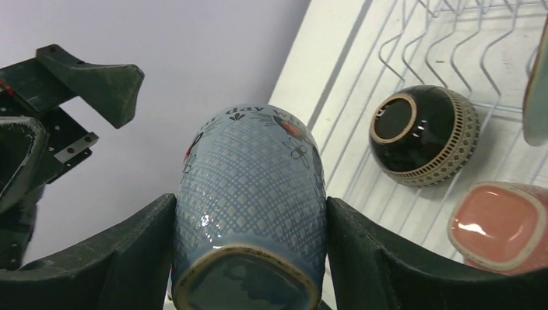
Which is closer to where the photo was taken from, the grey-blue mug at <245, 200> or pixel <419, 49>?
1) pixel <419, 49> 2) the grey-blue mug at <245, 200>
2)

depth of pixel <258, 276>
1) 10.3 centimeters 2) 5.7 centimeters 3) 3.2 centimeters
1)

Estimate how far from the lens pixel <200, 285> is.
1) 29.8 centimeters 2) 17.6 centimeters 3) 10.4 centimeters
3)

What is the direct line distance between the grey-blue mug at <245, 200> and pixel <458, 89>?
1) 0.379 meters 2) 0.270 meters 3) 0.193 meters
1)

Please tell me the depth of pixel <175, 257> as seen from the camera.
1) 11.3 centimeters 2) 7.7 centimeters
1)

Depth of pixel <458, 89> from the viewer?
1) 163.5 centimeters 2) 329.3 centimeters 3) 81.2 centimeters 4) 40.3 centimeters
4)

